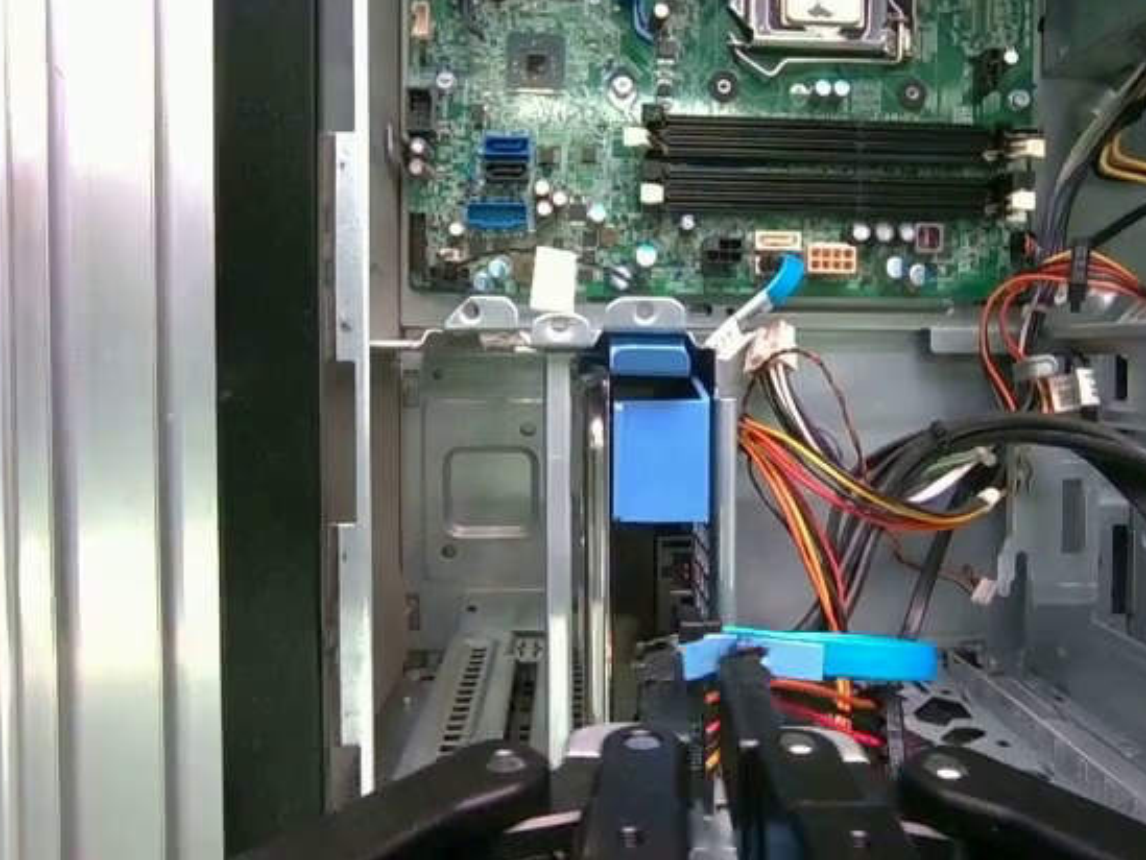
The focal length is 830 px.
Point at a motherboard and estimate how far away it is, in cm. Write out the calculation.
Location: (689, 72)
Endpoints: (406, 82), (1032, 82)
Size in pixels = 1032 − 406 = 626 px
Actual size ≈ 24.8 cm
Distance = focal length × actual size / size in pixels = 830 × 24.8 / 626 = 32.9 cm
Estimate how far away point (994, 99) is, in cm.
33.1
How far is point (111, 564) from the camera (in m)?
0.323
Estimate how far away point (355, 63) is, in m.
0.162
